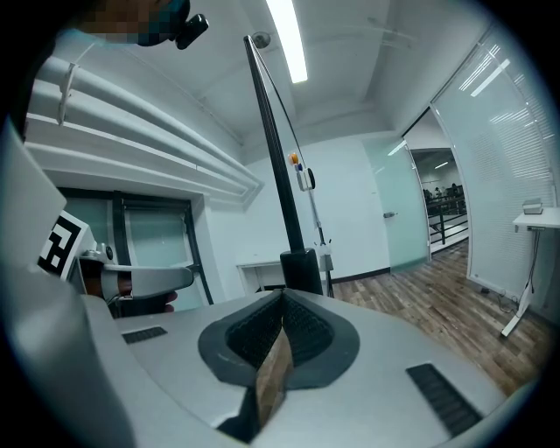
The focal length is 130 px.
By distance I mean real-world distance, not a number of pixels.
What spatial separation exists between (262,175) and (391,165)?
241.3 centimetres

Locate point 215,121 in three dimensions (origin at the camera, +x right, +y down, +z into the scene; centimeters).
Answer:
(-120.5, -188.6, 190.1)

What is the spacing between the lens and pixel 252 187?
249.4 centimetres

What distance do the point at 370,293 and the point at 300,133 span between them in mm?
3014

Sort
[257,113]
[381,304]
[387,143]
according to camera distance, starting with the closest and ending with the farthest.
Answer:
1. [381,304]
2. [387,143]
3. [257,113]

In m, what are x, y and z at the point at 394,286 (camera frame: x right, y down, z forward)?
(1.659, 0.918, 1.493)

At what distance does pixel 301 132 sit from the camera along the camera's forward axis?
227.9 cm

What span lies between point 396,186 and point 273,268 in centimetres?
270.4

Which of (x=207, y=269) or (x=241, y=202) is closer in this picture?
(x=207, y=269)

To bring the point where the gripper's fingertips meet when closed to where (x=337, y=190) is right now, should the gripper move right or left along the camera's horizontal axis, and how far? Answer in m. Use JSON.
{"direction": "right", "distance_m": 0.951}

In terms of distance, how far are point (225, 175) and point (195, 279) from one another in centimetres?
150.1

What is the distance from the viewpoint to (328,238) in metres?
2.185

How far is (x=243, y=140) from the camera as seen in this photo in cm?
264.6

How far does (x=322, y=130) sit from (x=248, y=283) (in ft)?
10.371

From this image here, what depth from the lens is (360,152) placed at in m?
1.963

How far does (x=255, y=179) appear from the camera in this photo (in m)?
2.169

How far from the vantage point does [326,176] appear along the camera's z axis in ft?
7.051

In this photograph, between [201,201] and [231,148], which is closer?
[201,201]

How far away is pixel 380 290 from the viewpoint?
155.6cm

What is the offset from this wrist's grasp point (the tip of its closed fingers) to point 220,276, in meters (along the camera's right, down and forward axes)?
(-0.782, 0.621, 1.431)

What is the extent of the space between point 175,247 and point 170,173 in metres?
0.879

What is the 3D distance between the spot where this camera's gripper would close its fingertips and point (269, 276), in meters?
2.604

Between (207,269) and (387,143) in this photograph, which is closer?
(207,269)

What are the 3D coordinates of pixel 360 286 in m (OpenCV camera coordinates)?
(1.278, 1.005, 1.834)

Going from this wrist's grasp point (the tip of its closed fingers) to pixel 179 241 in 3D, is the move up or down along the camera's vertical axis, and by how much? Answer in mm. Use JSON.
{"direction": "down", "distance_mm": 163}

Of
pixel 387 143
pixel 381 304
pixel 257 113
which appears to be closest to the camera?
pixel 381 304

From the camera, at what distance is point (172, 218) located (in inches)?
55.18
